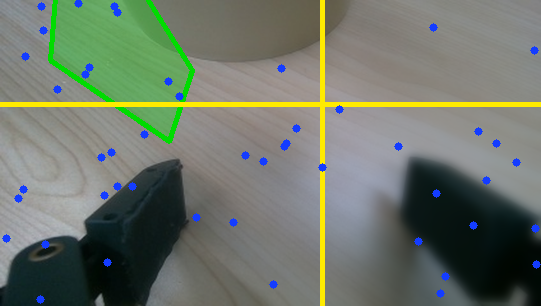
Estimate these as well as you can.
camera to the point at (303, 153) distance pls around 114 mm
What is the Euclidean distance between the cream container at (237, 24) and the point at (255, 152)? around 57 mm
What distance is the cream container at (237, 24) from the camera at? around 121 mm
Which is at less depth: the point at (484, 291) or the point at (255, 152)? the point at (484, 291)
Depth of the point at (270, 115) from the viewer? around 123 mm
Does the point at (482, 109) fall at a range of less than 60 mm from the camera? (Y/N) N
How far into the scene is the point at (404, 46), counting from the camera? around 144 mm
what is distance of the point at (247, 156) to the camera around 113 mm
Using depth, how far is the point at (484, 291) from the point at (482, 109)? around 94 mm
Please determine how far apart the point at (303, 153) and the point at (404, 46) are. around 85 mm
